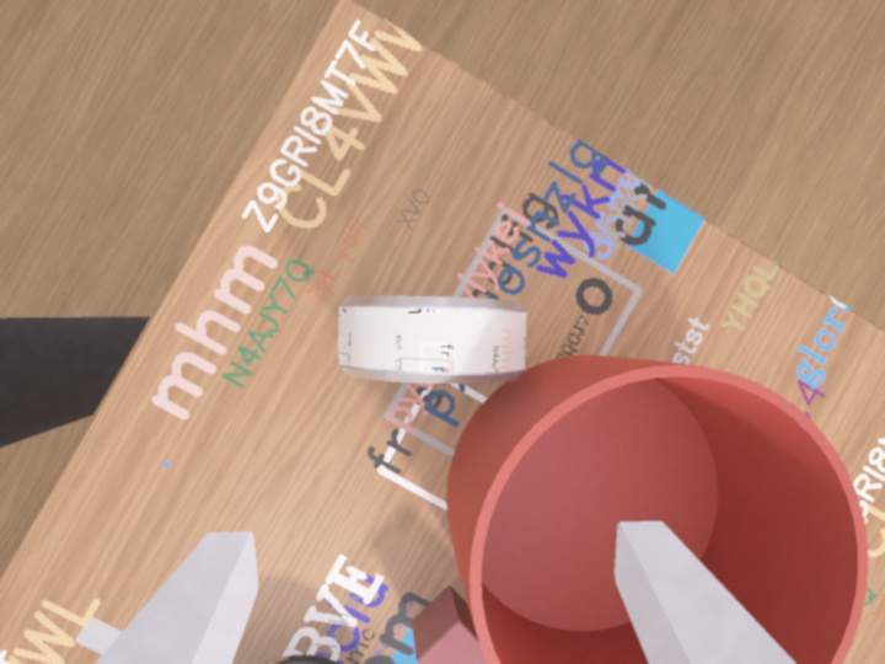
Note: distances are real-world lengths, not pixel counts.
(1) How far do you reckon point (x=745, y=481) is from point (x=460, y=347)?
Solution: 173 millimeters.
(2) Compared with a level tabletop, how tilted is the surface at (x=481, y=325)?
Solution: 23 degrees.
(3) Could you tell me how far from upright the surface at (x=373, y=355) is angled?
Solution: 50 degrees.
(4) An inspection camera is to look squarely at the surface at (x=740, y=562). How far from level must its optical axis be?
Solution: 2 degrees.
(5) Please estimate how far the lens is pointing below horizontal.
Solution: 84 degrees.
